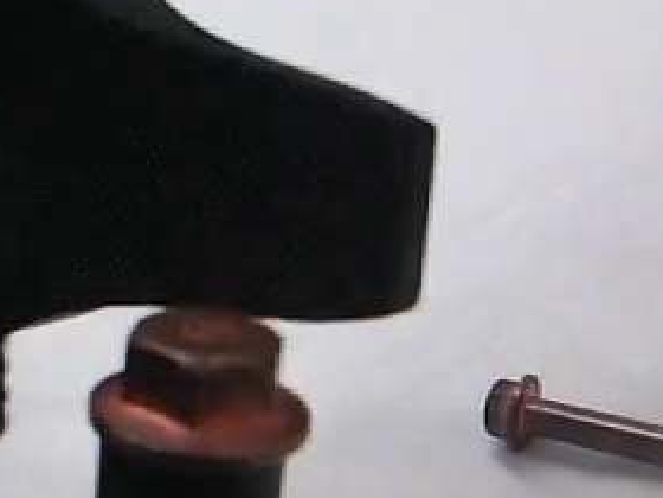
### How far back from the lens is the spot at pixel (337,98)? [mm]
That's 114 millimeters.

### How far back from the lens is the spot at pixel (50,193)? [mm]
That's 137 millimeters.

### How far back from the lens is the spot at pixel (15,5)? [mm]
That's 136 millimeters.

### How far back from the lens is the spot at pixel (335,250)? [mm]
That's 117 millimeters.

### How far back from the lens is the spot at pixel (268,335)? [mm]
That's 105 millimeters.

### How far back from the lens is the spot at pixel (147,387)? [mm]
That's 100 millimeters.

